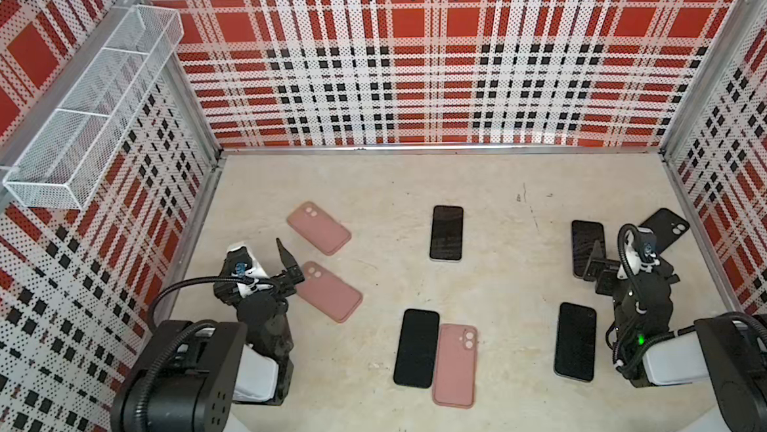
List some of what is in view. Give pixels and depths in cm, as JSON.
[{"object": "white wire mesh basket", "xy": [71, 154], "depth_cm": 71.1}, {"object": "black phone", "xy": [446, 226], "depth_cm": 107.7}]
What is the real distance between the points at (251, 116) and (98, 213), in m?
0.444
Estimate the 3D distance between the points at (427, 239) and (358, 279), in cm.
17.2
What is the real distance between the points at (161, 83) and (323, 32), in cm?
37.7
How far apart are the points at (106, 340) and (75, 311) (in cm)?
10.2
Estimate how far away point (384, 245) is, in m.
1.060
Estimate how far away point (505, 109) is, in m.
1.212
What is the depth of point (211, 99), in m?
1.154
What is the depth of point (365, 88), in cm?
115.4
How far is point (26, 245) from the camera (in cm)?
69.0
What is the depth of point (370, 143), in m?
1.286
